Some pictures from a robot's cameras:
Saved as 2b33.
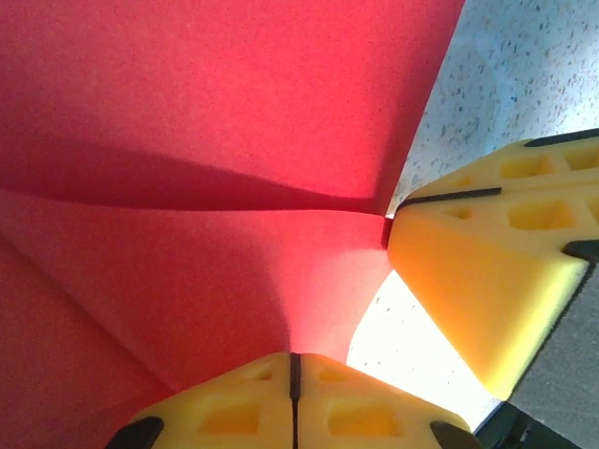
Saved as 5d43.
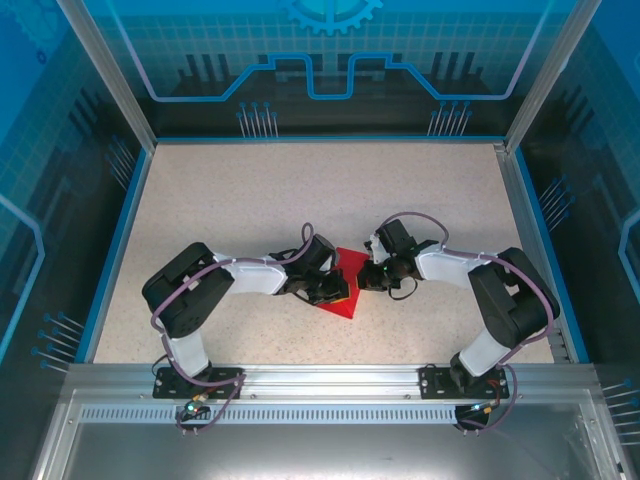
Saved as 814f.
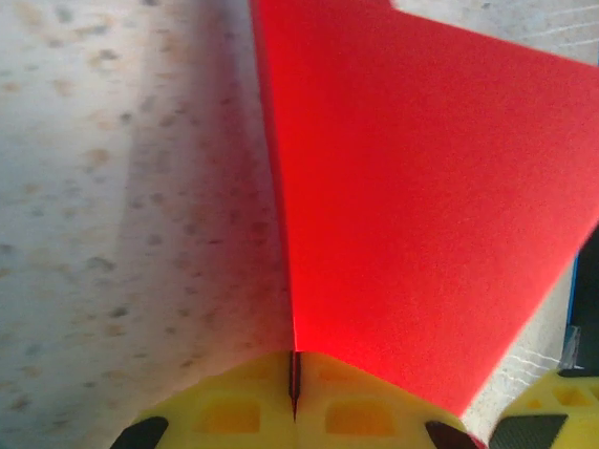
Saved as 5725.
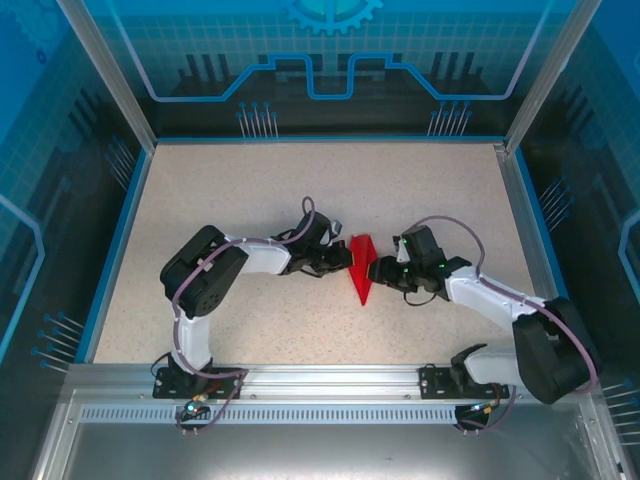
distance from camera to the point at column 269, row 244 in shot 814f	106 millimetres
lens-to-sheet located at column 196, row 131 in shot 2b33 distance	65 millimetres
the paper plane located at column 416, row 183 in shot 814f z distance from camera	108 millimetres
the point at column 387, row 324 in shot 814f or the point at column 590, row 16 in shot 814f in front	the point at column 387, row 324 in shot 814f
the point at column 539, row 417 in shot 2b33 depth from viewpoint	80 millimetres
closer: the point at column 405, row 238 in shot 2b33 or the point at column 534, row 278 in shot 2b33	the point at column 534, row 278 in shot 2b33
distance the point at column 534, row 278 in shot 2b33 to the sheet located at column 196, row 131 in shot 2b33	59 millimetres
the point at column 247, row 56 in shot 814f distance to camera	92 millimetres
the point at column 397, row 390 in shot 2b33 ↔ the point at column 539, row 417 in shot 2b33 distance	31 millimetres
